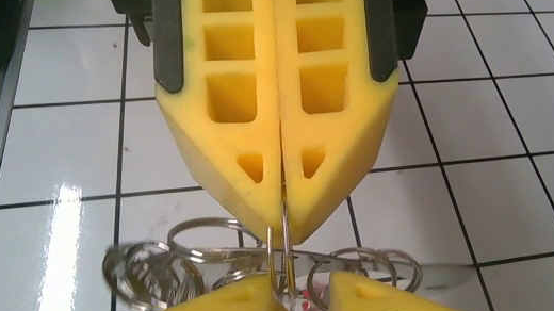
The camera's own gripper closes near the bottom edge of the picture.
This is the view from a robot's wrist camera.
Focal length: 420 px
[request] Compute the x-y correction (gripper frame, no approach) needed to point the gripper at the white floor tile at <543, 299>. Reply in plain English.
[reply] The sideways and vertical offset from the gripper's axis to the white floor tile at <543, 299> is 21.0 cm right and 20.8 cm down.
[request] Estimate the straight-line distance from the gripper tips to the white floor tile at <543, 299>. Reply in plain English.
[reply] The distance from the fingertips to the white floor tile at <543, 299> is 35.2 cm.
